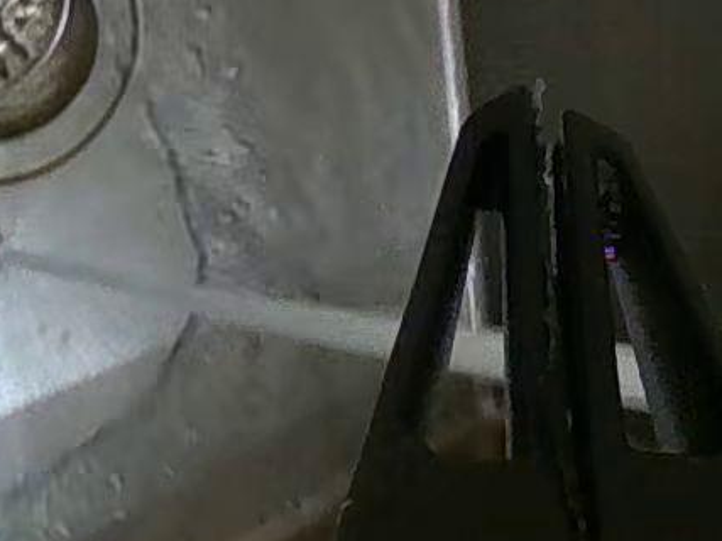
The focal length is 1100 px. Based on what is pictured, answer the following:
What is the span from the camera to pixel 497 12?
1.726 feet

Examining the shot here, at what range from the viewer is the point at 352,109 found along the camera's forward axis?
52.0 centimetres

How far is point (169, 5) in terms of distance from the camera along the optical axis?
44.8 centimetres

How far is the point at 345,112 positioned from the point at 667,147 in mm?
150

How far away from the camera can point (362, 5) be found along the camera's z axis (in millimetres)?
511

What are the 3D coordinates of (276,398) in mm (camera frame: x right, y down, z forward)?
(-38, 58, 525)

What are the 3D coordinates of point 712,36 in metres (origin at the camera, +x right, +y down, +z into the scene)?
(0.149, -0.099, 0.451)

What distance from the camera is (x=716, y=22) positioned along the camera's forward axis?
44.7cm

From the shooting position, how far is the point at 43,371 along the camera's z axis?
0.446m

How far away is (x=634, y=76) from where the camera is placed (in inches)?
19.02

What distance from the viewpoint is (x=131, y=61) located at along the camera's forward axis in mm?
444

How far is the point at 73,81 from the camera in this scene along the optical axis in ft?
1.415

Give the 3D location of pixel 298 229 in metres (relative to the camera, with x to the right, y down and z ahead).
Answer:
(-0.028, -0.020, 0.515)
